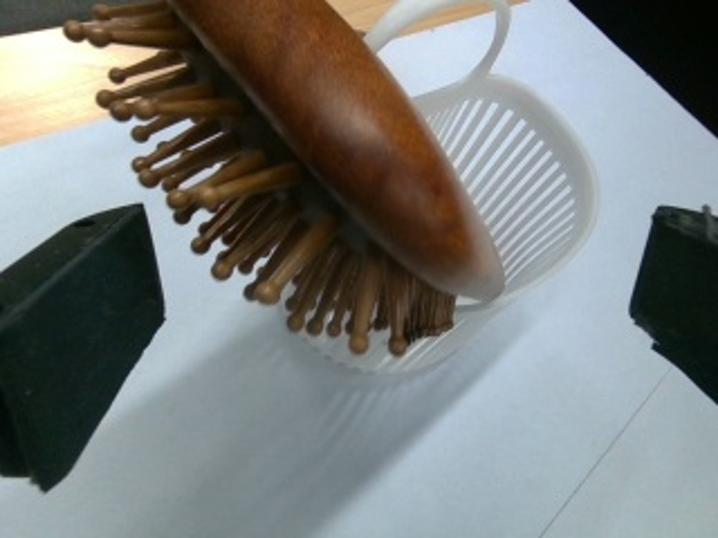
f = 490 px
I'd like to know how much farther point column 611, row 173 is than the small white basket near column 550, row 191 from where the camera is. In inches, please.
6 inches
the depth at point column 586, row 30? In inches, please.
19 inches
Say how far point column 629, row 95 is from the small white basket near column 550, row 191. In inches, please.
11 inches
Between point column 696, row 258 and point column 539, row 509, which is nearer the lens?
point column 696, row 258
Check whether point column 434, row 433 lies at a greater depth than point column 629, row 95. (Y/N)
N
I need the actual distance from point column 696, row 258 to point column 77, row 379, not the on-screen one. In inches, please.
4 inches
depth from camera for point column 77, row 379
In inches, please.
3 inches
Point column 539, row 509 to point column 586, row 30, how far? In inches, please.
18 inches
